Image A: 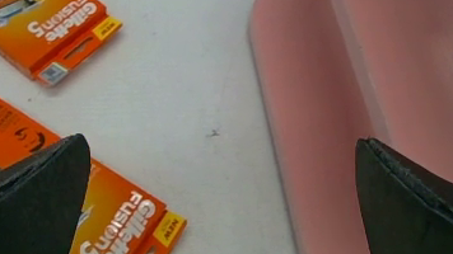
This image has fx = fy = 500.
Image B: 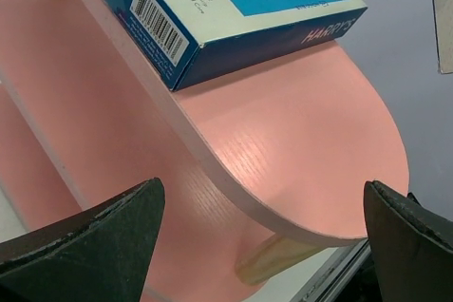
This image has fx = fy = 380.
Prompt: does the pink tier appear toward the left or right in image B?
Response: Left.

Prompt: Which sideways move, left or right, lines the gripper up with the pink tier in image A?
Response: Right.

